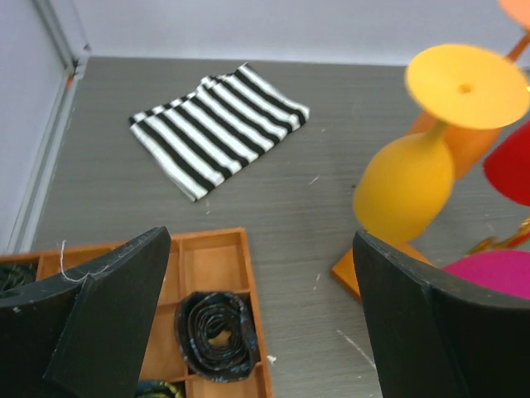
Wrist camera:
the tray located at (x=210, y=260) depth:
461 mm
the tray located at (x=210, y=260) horizontal side vs hand:
left
